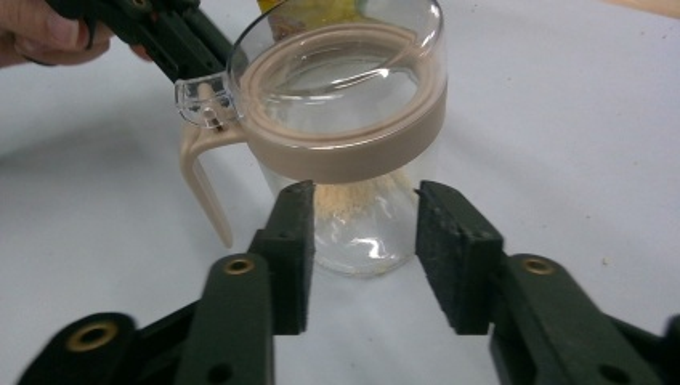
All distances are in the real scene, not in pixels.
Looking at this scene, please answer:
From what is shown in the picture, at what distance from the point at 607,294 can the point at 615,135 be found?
11.0 centimetres

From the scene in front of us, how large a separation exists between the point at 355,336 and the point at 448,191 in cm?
9.3

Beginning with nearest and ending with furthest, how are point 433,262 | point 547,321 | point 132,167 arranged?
point 547,321
point 433,262
point 132,167

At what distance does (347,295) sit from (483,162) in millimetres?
116

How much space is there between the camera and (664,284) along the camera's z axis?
154 mm

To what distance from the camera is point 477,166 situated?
0.694 ft

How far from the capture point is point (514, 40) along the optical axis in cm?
29.1

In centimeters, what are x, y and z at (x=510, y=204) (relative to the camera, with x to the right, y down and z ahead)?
(9.4, 0.7, 19.1)

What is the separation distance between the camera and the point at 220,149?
0.833 feet

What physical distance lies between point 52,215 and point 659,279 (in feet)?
1.149

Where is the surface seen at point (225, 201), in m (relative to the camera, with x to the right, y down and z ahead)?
(-0.073, 0.006, 0.222)

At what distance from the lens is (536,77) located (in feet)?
0.843

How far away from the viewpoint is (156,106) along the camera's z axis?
30.2 cm

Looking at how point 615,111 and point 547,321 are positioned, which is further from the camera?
point 615,111

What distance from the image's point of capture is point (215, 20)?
385mm

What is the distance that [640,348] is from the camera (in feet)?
0.197

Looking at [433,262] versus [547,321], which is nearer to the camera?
[547,321]
